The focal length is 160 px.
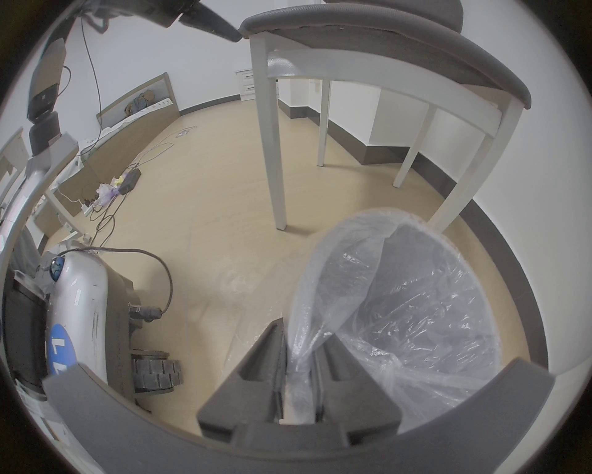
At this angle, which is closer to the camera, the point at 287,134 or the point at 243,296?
the point at 243,296

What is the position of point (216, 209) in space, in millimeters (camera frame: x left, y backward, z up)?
(272, -506, 95)

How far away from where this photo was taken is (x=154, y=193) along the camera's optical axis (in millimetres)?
597

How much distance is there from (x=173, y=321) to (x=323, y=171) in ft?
2.296

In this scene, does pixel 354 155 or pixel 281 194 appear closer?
pixel 281 194

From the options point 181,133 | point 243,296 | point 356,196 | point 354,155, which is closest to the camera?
point 243,296

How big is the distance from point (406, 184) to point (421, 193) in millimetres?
74

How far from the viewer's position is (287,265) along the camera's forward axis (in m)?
0.374

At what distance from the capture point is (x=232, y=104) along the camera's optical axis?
70.14 inches

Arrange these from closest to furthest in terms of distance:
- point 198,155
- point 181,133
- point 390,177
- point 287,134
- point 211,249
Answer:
point 211,249
point 390,177
point 198,155
point 287,134
point 181,133

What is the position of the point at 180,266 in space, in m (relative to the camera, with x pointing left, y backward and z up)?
(0.326, -0.384, -0.080)

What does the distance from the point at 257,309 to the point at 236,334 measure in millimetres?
71

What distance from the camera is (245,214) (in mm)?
485

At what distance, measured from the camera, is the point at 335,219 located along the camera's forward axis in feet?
1.532

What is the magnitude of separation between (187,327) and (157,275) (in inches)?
7.73

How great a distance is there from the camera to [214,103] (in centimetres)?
191.3

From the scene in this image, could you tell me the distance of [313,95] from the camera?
2.920 feet

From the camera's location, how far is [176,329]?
288 millimetres

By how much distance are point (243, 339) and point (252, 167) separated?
63.8 cm

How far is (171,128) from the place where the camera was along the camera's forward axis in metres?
1.361

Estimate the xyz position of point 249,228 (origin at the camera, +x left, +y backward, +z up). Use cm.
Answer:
(13.5, -45.3, 2.6)

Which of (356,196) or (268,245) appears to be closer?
(268,245)

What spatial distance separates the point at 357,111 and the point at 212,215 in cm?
72.9
